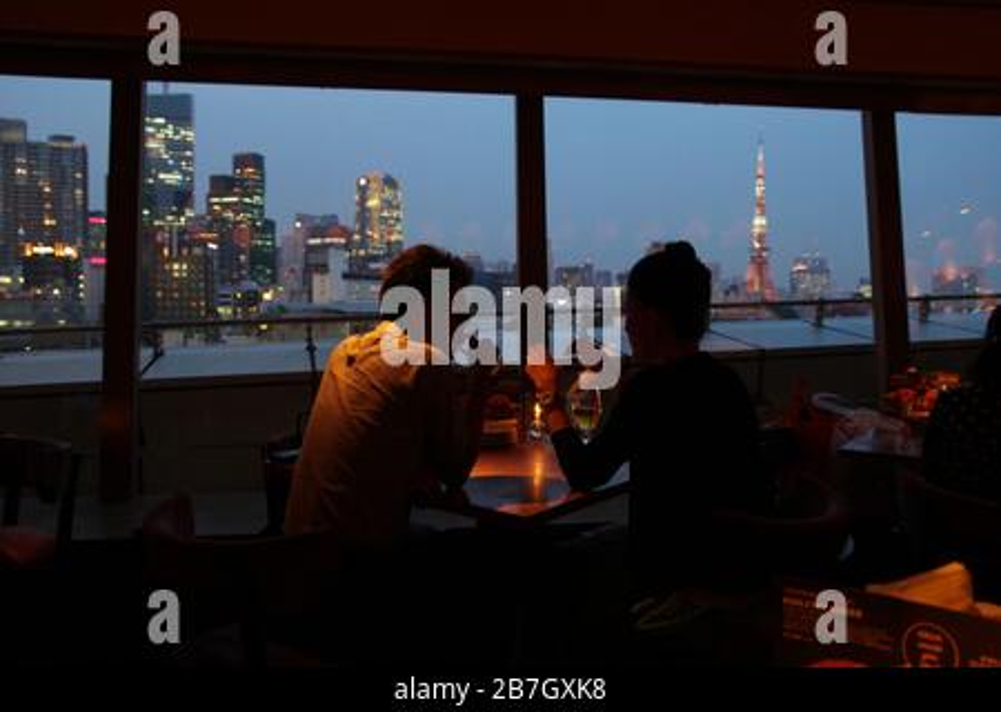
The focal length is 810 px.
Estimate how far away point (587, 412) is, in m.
2.41
